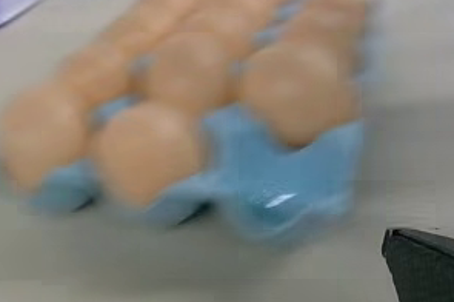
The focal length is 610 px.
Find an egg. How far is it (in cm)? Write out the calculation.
Position in the image: (151, 147)
Edge pixels: (101, 180), (193, 120)
Size in the image = sqrt((193 - 101)^2 + (180 - 120)^2) = 110 px
Physical size ≈ 3.7 cm
Depth = focal length * physical size / size in the image = 610 * 3.7 / 110 = 20.5 cm
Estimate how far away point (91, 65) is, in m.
0.251
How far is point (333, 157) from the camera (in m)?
0.210
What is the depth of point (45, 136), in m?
0.226
